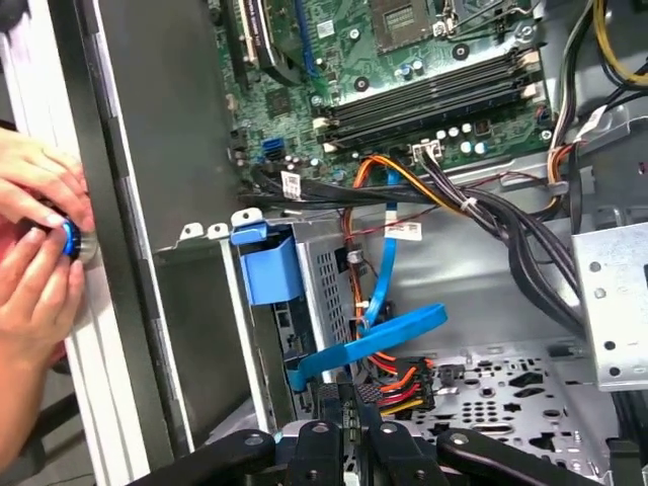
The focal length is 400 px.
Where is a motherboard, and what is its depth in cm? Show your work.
Location: (336, 81)
Opposite edges: (227, 92), (545, 92)
Size in pixels = 545 − 227 = 318 px
Actual size ≈ 25.1 cm
Distance from the camera = focal length × actual size / size in pixels = 400 × 25.1 / 318 = 31.6 cm
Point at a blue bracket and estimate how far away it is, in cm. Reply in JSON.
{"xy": [392, 333], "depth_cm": 16.0}
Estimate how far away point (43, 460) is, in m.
0.61
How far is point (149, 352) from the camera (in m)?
0.21
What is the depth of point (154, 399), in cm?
20.9
